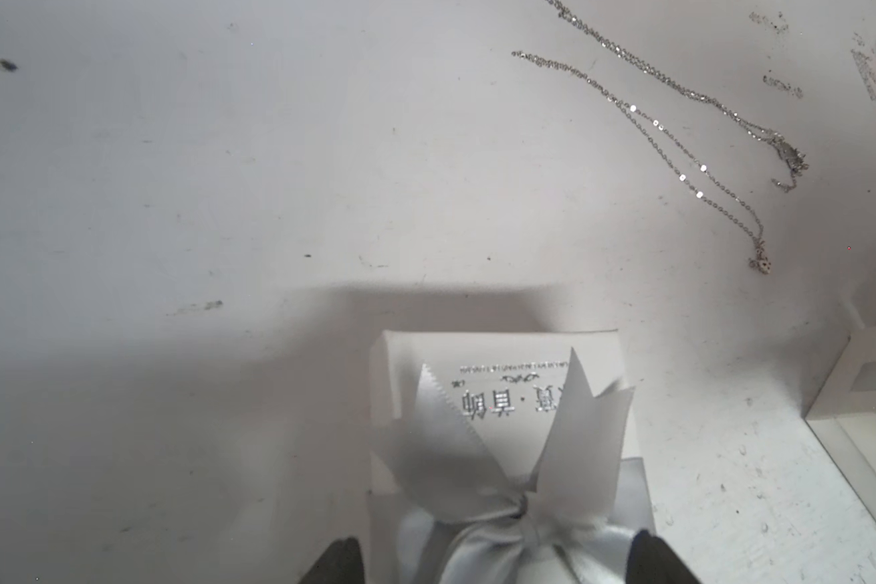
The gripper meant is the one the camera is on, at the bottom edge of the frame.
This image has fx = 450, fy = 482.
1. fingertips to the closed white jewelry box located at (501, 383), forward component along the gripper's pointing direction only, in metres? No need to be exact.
0.04
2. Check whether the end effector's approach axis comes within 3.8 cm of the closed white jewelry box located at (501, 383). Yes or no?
Yes
